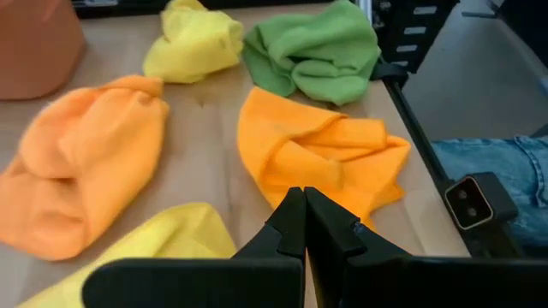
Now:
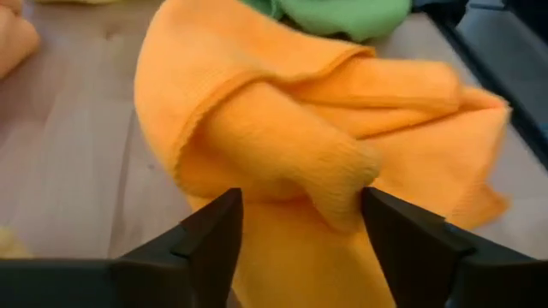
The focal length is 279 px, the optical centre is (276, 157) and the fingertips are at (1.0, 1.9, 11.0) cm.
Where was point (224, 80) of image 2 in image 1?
[275, 143]
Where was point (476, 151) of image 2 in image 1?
[387, 169]
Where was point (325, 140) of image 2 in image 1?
[321, 166]
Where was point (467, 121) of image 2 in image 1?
[389, 153]
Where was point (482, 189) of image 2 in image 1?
[393, 185]
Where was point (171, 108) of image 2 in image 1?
[255, 155]
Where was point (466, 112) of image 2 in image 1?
[389, 148]
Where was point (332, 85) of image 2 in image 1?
[324, 135]
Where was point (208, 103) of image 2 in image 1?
[270, 153]
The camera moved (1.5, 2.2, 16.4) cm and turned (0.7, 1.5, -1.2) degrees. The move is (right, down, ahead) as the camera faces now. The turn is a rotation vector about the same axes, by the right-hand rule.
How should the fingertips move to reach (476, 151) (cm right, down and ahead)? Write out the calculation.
Same point in image 1: (387, 169)
Lens distortion: small
Corrected for the turn = (387, 169) rotated by (-0.7, -1.5, 1.2) degrees = (378, 175)
Parallax in x = 378 - 476 = -98 px
Pixels from centre = 378 - 276 = 102 px
Depth = (focal length * move right - pixels from centre * move ahead) / parallax = (279 * 1.5 - 102 * 16.4) / (-98) = (418.5 - 1672.8) / (-98) = -1254.3 / (-98) = 12.8 cm
Right of the camera = (x - centre x) * depth / focal length = (476 - 276) * 12.8 / 279 = 9.2 cm
Down from the camera = (y - centre y) * depth / focal length = (151 - 157) * 12.8 / 279 = -0.3 cm
From the fingertips = (right, down, depth) - fingertips = (9.2, -0.3, 12.8) - (1.0, 1.9, 11.0) = (8.2, -2.2, 1.8) cm
Would closing now pinch that exact spot? no
